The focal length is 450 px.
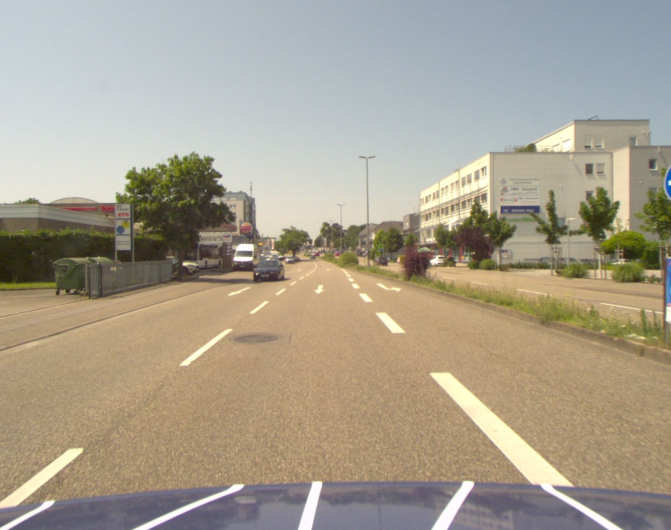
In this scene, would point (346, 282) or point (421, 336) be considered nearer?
point (421, 336)

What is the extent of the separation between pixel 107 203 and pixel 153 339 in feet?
96.5

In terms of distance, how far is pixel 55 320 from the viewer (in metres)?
11.7

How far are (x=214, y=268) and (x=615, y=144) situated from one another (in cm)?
5115

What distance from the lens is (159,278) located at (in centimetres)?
2326

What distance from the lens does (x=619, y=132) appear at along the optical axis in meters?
57.1

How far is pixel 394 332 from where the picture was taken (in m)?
9.33

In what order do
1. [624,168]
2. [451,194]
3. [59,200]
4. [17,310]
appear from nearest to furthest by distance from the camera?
[17,310]
[59,200]
[624,168]
[451,194]

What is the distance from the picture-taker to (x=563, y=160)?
5660cm

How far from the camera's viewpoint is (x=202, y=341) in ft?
29.4

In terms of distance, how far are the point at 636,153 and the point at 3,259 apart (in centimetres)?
6239

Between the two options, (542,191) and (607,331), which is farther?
(542,191)

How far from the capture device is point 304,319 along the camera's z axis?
1161 centimetres

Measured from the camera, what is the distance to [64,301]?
53.0ft

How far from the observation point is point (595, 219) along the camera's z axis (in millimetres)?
26278

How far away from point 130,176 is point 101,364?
73.8 ft

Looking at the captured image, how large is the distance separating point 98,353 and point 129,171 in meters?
22.0

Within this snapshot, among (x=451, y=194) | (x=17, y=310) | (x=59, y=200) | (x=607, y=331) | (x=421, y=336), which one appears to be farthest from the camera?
(x=451, y=194)

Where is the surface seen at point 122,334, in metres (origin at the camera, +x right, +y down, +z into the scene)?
(-4.84, 1.57, 9.97)

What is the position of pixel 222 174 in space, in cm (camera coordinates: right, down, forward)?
(-760, -599, 2926)

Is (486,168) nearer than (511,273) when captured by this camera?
No

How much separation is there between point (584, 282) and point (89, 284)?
25710mm

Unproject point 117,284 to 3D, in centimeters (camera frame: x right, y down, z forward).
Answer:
(-920, 80, 1836)
